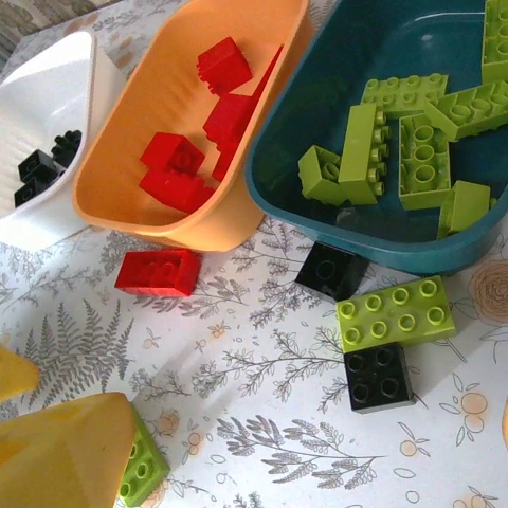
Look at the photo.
Q1. If the loose red brick at column 159, row 271 were moved to the opposite side of the gripper, would it then be to the left of the gripper from the camera's view? Answer in JSON.
A1. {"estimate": "no"}

Q2. If the image were rotated 180 degrees, which side would the teal tub at column 427, row 249 be on, right or left? Answer in JSON.
A2. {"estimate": "left"}

Q3. Were the loose red brick at column 159, row 271 dragged directly away from the gripper, would it drift left or right in this view? Answer in JSON.
A3. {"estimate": "left"}

Q4. If the centre marker had to be moved to sit on the white tub at column 19, row 223, should the marker go left or right? Answer in JSON.
A4. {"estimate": "left"}

